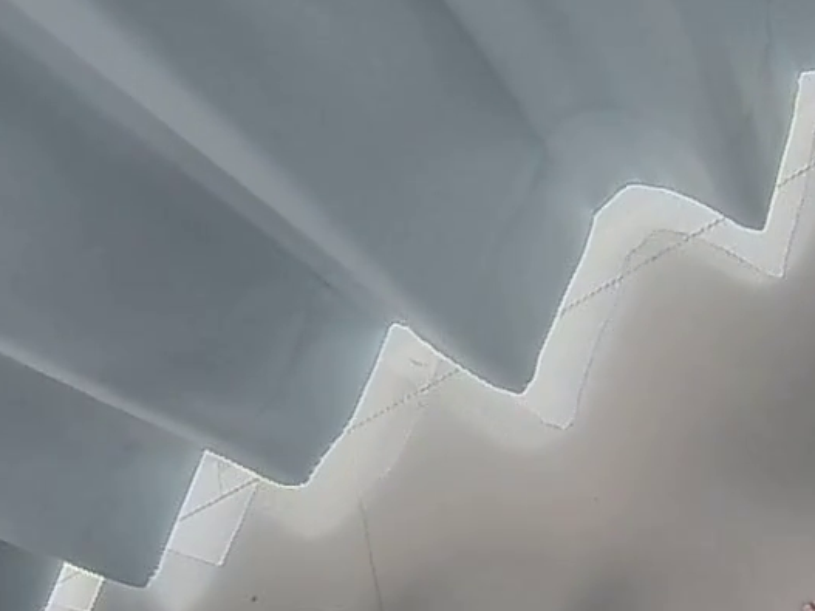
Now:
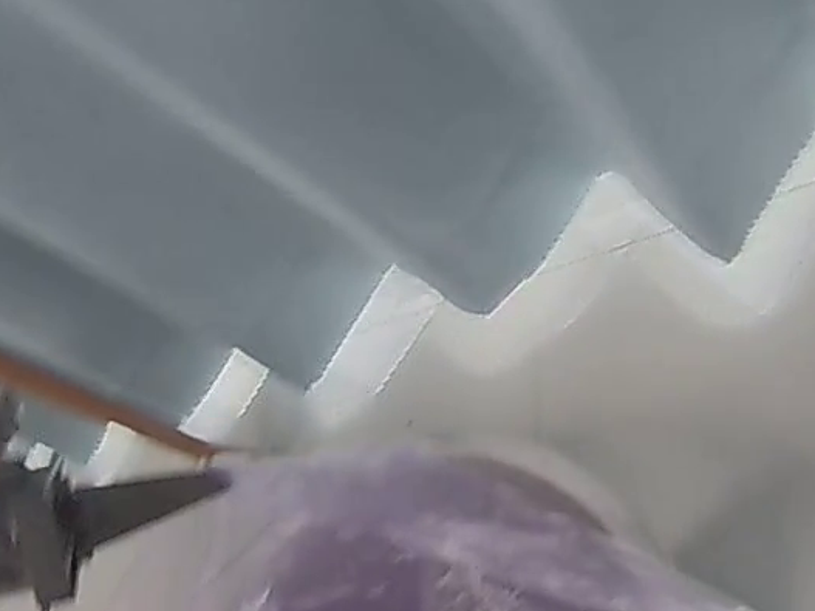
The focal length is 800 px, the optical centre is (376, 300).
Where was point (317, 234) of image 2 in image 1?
[126, 432]
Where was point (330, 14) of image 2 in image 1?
[101, 223]
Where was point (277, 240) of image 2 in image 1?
[88, 446]
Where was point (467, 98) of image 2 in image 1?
[247, 280]
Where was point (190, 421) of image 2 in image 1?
out of view
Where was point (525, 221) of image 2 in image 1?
[324, 385]
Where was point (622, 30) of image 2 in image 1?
[376, 198]
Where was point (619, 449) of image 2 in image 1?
[457, 585]
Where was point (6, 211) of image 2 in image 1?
out of view
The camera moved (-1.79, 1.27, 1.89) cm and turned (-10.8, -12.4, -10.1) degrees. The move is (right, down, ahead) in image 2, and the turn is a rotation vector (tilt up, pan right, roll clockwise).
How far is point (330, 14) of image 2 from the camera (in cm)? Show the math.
Match in image 1: (101, 223)
Lens distortion: too large to triangulate
Depth by eye ≈ 45.9 cm
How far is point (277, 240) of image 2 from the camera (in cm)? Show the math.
Match in image 1: (88, 446)
Lens distortion: too large to triangulate
Depth by eye ≈ 65.4 cm
